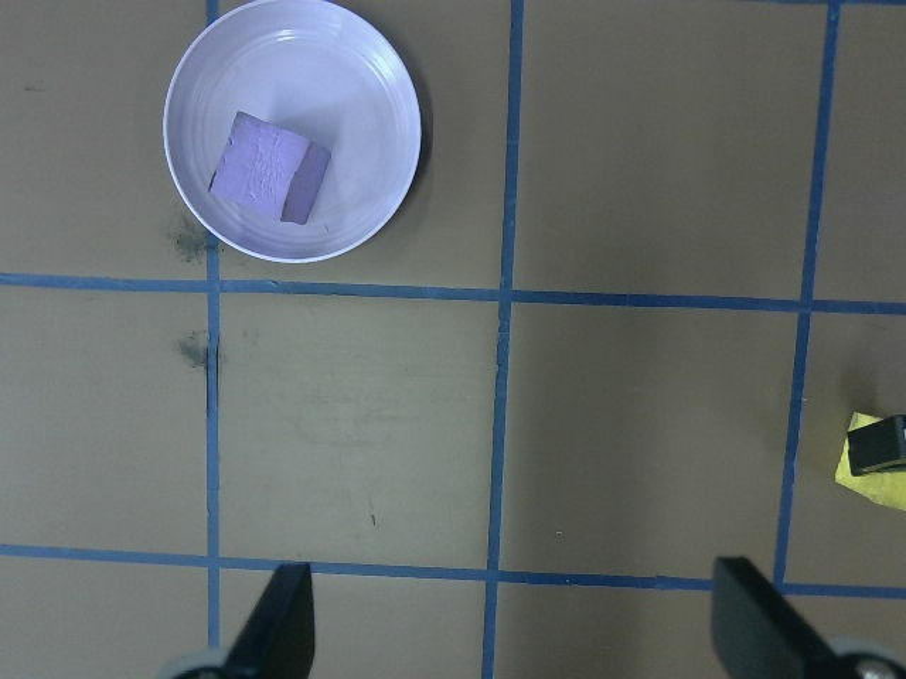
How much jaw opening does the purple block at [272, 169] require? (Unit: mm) about 74 millimetres
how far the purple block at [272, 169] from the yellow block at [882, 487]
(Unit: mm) about 507 millimetres
